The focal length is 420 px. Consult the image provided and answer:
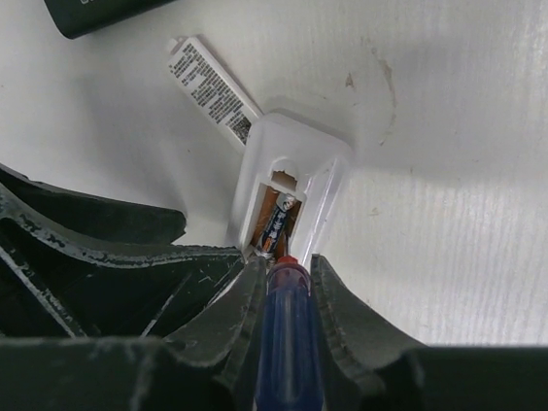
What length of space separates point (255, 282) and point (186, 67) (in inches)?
5.13

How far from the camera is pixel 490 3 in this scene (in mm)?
143

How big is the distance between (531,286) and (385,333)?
0.441 ft

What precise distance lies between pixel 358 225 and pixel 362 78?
69 mm

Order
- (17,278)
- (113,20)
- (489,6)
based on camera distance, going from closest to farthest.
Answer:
(17,278) < (489,6) < (113,20)

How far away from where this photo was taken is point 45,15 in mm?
227

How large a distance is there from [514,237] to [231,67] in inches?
5.73

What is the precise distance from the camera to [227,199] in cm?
22.7

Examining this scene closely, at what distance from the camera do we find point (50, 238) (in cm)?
12.0

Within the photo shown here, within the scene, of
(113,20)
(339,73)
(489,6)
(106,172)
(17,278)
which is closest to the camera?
(17,278)

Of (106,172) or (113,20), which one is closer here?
(113,20)

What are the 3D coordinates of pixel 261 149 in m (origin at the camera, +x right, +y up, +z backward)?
(-0.005, 0.025, -0.189)

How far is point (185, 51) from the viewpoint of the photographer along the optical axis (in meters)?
0.200

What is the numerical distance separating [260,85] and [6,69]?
167 mm

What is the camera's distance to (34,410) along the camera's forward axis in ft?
0.102

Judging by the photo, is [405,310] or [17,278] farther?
[405,310]

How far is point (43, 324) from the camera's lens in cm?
12.4

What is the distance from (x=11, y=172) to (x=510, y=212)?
203 millimetres

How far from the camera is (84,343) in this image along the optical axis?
0.034 metres

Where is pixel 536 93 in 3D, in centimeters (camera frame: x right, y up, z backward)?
(9.6, 4.1, -14.8)

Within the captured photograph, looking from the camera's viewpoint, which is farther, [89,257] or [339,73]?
[339,73]

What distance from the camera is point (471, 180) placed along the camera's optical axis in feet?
0.557

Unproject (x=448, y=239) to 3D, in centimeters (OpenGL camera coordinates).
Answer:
(7.9, -1.5, -18.5)
